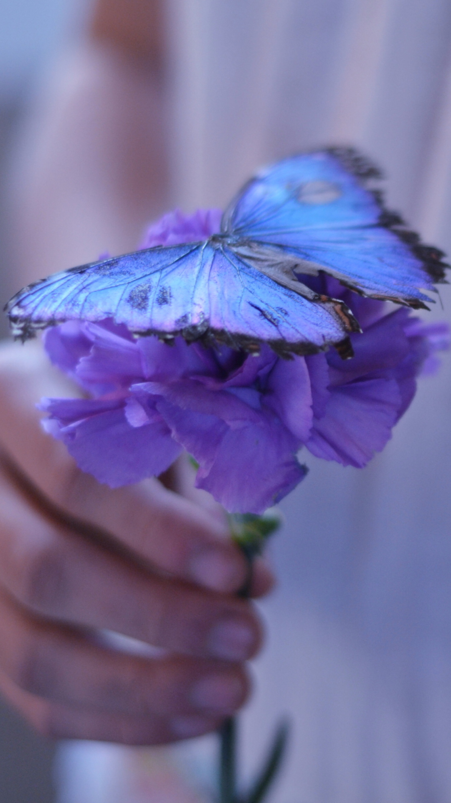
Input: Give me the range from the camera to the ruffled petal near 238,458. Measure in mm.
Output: That's 206 millimeters.
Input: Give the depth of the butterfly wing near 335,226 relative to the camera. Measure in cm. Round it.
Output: It's about 24 centimeters away.
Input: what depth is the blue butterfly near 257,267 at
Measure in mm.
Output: Roughly 205 millimeters from the viewpoint.
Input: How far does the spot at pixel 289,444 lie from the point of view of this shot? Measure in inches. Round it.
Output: About 8 inches.
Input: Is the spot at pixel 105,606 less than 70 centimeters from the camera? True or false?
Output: True
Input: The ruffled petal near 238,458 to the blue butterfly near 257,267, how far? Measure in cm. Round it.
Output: About 4 centimeters apart.
